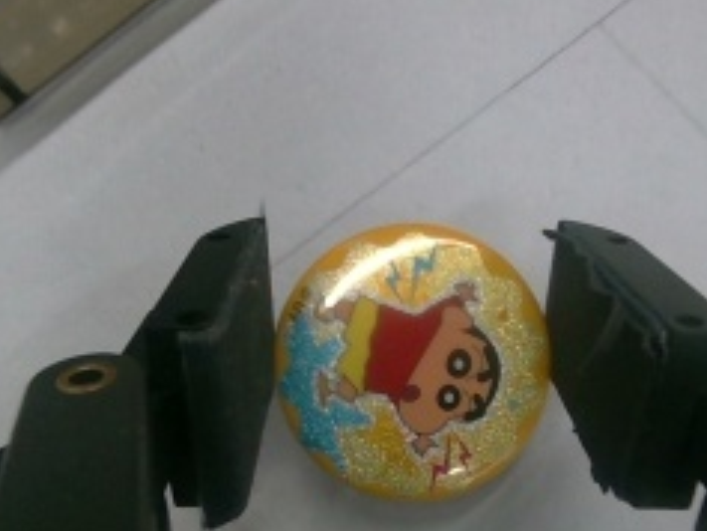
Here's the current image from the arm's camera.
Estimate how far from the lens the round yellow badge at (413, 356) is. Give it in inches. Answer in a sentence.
Along the camera's viewing axis, the round yellow badge at (413, 356) is 4.0 inches out.
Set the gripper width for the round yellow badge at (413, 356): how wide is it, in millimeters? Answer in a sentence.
For the round yellow badge at (413, 356), the width is 43 millimeters.
